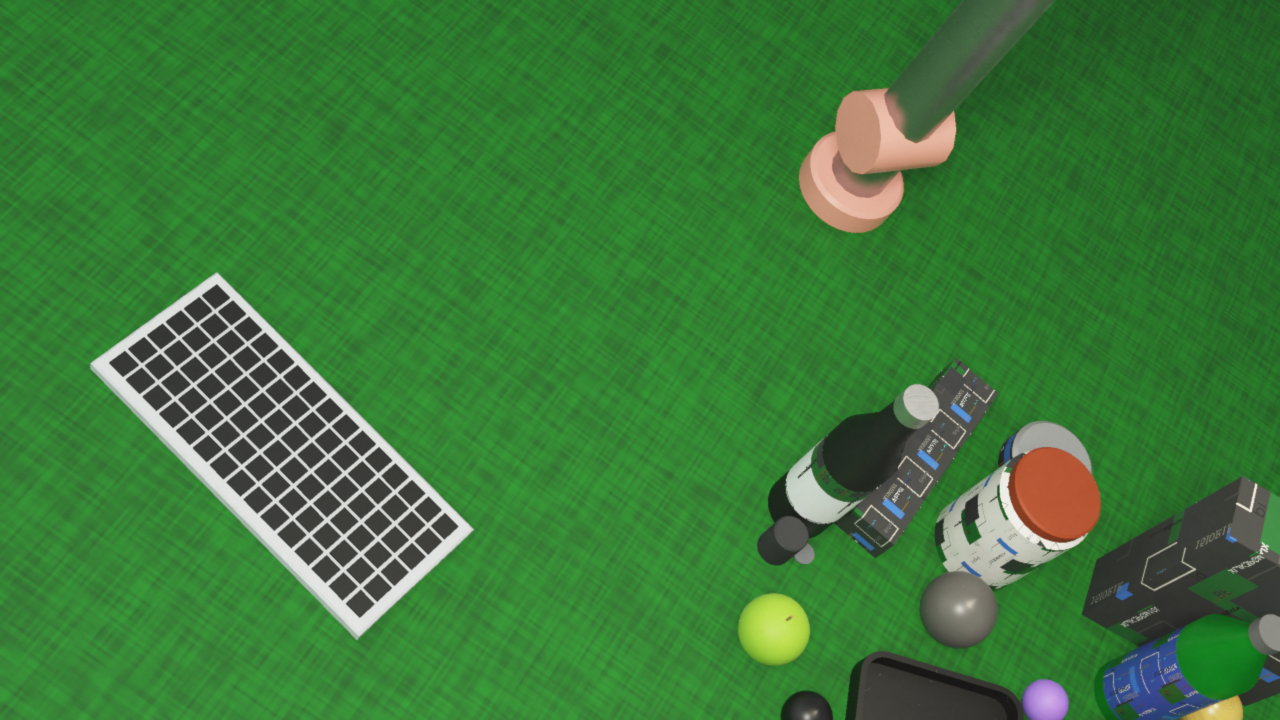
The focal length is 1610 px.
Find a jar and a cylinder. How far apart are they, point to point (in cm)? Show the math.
Jar: pixel (1019, 517), depth ≈ 134.3 cm
Cylinder: pixel (782, 540), depth ≈ 136.3 cm
Difference in the image plane ≈ 19.7 cm
Depth difference = 136.3 − 134.3 = 2.0 cm
Total distance = √(difference in the image plane² + depth difference²) = √(19.7² + 2.0²) = 19.8 cm
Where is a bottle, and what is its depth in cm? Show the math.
Position in the image: (1187, 669)
Edges: (1176, 630), (1206, 707)
Apparent size = √((1206 − 1176)² + (707 − 630)²) = 83 px
True size ≈ 6.7 cm
Depth = focal length × true size / apparent size = 1610 × 6.7 / 83 = 130.0 cm
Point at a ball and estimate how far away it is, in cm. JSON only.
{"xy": [1045, 701], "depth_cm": 138.4}
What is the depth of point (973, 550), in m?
1.40
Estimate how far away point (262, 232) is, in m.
1.37
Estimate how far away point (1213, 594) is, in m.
1.37
